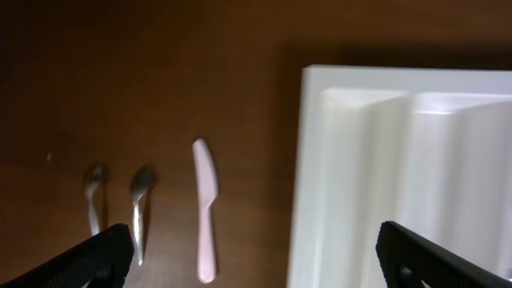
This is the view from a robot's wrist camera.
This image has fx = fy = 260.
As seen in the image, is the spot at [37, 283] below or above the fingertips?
below
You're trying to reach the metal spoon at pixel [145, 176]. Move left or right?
left
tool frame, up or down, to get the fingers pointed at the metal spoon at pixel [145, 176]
down
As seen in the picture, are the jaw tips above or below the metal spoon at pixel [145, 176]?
below
